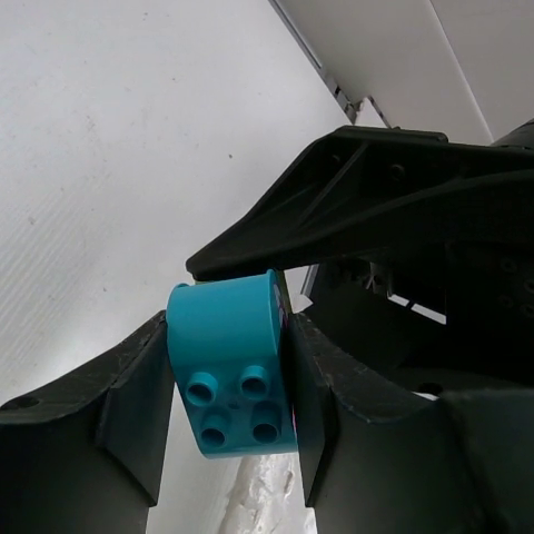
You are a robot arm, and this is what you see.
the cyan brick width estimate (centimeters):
3.2
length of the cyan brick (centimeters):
5.5
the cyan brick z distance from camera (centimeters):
12.9
